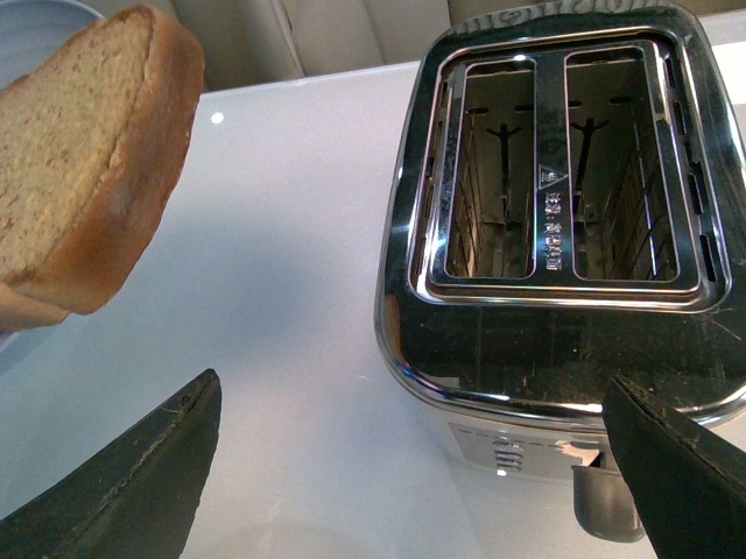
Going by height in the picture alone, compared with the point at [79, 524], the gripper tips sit higher.
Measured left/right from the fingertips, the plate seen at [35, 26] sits 7 inches to the left.
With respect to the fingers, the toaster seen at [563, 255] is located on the right.
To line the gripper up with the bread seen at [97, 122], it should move 3 inches to the left and 2 inches up.
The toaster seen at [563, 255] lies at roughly 8 inches from the camera.
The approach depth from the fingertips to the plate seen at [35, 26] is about 8 inches.
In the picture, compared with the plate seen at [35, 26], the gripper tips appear lower.
